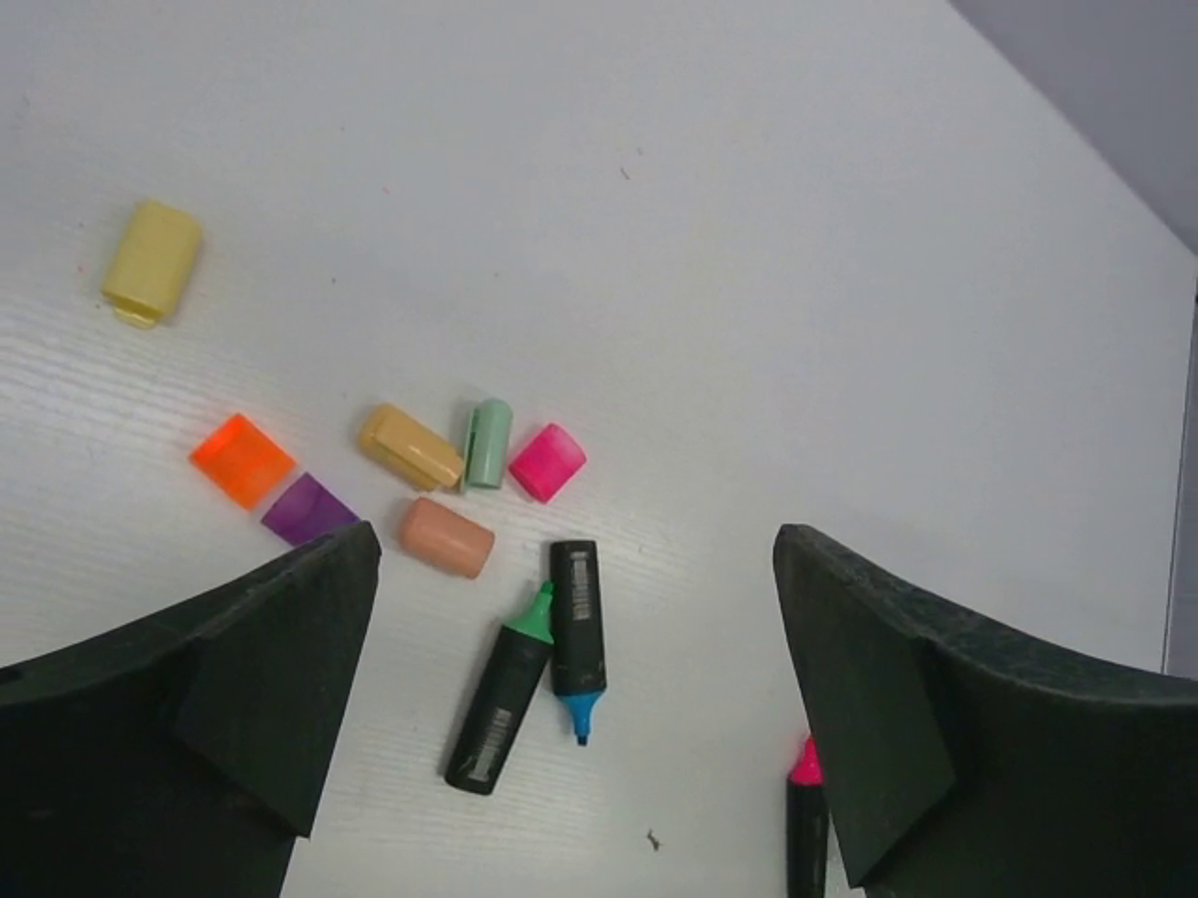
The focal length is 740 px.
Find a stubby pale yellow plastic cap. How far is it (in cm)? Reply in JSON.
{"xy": [156, 257], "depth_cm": 27.0}
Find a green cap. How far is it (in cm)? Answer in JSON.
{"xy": [489, 434], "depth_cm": 33.0}
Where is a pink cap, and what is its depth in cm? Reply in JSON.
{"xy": [551, 459], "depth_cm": 35.1}
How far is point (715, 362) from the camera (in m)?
0.421
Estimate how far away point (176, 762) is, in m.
0.082
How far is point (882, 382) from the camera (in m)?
0.493
